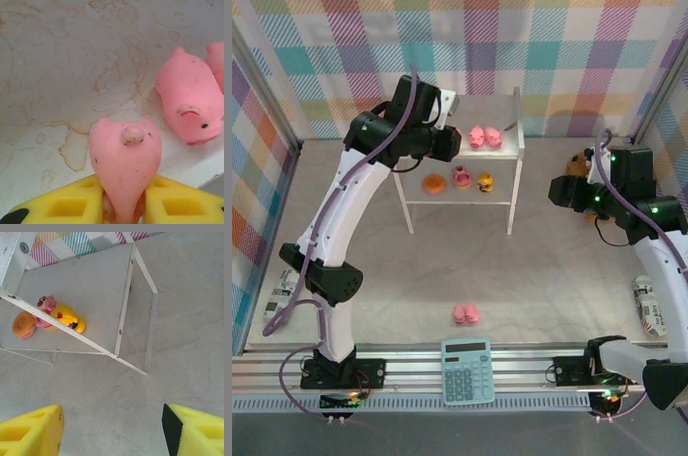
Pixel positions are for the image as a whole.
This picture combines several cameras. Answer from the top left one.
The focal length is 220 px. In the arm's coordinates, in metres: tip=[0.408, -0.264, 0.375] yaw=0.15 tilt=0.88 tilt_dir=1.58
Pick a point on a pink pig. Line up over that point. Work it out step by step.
Pink pig: pixel (125, 162)
Where the gripper would land: (123, 184)
Error right in the picture ≈ -0.004 m
Error up in the picture ≈ 0.006 m
Picture right, in the arm's axes = (cos(yaw), sin(yaw)) = (cos(0.15), sin(0.15)) = (0.989, 0.149)
Picture up, in the arm's axes = (-sin(yaw), cos(yaw)) = (-0.149, 0.989)
Move = error right × picture right + error up × picture up = -0.004 × (0.989, 0.149) + 0.006 × (-0.149, 0.989) = (-0.005, 0.005) m
Target = tip + move = (0.408, -0.264) + (-0.005, 0.005) = (0.403, -0.259) m
Length of the move = √((-0.005)² + 0.005²) = 0.007 m
Lined up to begin with (within 0.02 m)? 0.007 < 0.02, so yes
